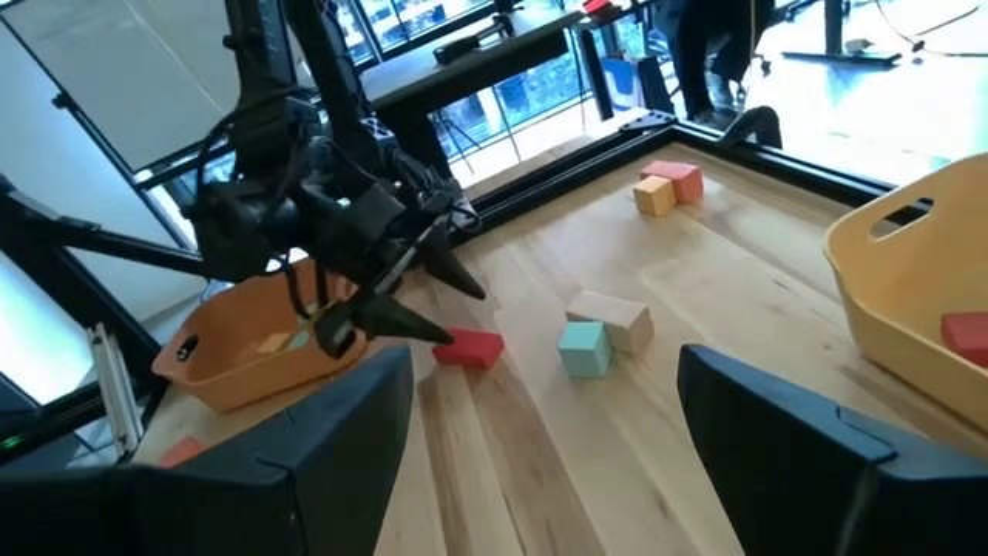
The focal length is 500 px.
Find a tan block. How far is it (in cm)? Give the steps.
Location: (653, 190)
Edge pixels: (635, 196), (675, 196)
Size in the image = 675 − 635 = 40 px
Actual size ≈ 4.1 cm
Depth = focal length × actual size / size in the image = 500 × 4.1 / 40 = 51.2 cm
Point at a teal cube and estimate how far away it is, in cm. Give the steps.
Location: (584, 346)
Edge pixels: (585, 322), (585, 377)
Size in the image = 377 − 322 = 55 px
Actual size ≈ 4.2 cm
Depth = focal length × actual size / size in the image = 500 × 4.2 / 55 = 38.2 cm
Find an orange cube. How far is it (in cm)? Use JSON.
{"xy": [681, 172], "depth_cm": 52.4}
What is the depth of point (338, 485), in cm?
7.1
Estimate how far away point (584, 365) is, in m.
0.372
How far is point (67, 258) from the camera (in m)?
0.533
